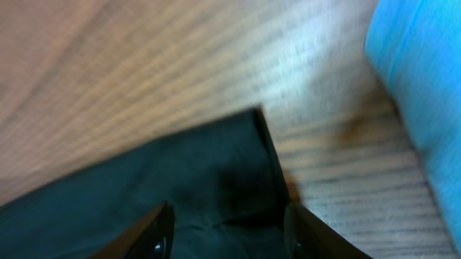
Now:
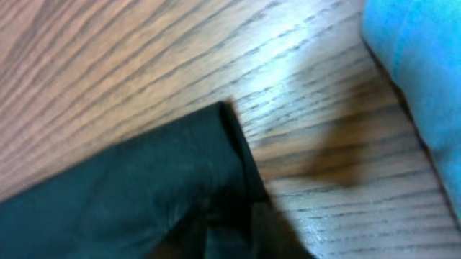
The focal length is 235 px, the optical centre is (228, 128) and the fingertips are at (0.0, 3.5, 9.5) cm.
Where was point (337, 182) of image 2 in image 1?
[340, 175]
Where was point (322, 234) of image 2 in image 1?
[326, 218]
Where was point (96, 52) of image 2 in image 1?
[138, 59]
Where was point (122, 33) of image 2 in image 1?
[162, 44]
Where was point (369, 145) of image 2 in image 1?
[368, 145]
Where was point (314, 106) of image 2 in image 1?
[323, 111]
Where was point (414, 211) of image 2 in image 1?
[404, 201]
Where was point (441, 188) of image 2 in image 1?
[425, 181]
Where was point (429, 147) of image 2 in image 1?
[416, 147]
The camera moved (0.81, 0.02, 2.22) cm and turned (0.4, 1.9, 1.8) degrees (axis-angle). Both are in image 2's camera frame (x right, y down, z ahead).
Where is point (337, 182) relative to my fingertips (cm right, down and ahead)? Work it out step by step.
In image 1: (340, 175)
Lens distortion: small
With the camera's turn undone = (340, 175) rotated by (-0.4, -1.9, -1.8) degrees = (332, 173)
Parallax in y = 173 − 182 = -9 px, too small to triangulate
Depth by eye ≈ 10.1 cm
Right of the camera = (x − centre x) × depth ÷ focal length = (337 − 228) × 10.1 ÷ 235 = 4.7 cm
Down from the camera = (y − centre y) × depth ÷ focal length = (182 − 128) × 10.1 ÷ 235 = 2.3 cm
Offset = (right, down, depth) − fingertips = (4.7, 2.3, 10.1) − (0.0, 3.5, 9.5) = (4.7, -1.2, 0.6) cm
Would the fingertips close on that exact spot? maybe
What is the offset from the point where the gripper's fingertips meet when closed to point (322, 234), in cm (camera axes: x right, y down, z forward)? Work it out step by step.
In image 1: (326, 218)
Lens distortion: small
With the camera's turn undone = (326, 218) rotated by (-0.4, -1.9, -1.8) degrees = (320, 216)
Parallax in y = 216 − 234 = -18 px
Pixels from centre = 216 − 128 = 88 px
Depth = (focal length × move down − pixels from centre × move ahead) ÷ parallax = (235 × 0.02 − 88 × 2.22) ÷ (-18) = (4.7 − 195.36) ÷ (-18) = -190.66 ÷ (-18) = 10.6 cm
Right of the camera = (x − centre x) × depth ÷ focal length = (322 − 228) × 10.6 ÷ 235 = 4.2 cm
Down from the camera = (y − centre y) × depth ÷ focal length = (234 − 128) × 10.6 ÷ 235 = 4.8 cm
Offset = (right, down, depth) − fingertips = (4.2, 4.8, 10.6) − (0.0, 3.5, 9.5) = (4.2, 1.3, 1.1) cm
Would the fingertips close on that exact spot? maybe
